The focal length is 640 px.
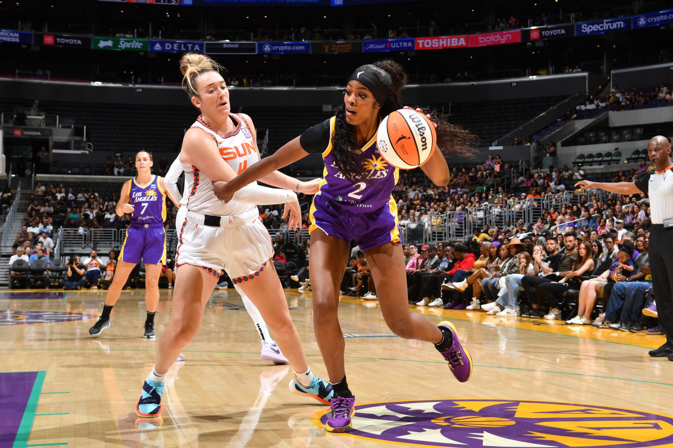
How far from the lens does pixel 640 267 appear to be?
857 centimetres

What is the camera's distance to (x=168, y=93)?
33062 mm

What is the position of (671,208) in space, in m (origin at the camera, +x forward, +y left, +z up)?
(5.89, -3.08, 0.15)

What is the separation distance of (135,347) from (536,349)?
422 centimetres

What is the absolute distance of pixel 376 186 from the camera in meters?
3.50

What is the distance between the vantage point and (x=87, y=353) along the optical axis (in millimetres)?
6336

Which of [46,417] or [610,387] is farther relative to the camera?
[610,387]

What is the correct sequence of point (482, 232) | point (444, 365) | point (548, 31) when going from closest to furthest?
point (444, 365), point (482, 232), point (548, 31)

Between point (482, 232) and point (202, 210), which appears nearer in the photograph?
point (202, 210)

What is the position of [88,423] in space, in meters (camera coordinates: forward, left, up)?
(3.58, 1.39, -1.12)

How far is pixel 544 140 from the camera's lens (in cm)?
2788

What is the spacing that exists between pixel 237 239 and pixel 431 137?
4.52 ft

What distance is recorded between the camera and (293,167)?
2909cm

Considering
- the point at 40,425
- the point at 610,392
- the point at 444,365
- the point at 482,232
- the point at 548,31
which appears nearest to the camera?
the point at 40,425

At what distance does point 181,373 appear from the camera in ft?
17.1

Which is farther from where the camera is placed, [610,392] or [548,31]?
[548,31]

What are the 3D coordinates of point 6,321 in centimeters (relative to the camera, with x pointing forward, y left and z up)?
(935, 482, -142)

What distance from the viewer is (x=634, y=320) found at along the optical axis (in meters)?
8.48

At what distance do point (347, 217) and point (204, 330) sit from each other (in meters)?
5.33

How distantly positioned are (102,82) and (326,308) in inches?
1300

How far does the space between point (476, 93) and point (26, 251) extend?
73.1 ft

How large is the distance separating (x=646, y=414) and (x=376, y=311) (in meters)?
7.78

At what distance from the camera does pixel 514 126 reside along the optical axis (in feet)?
99.9
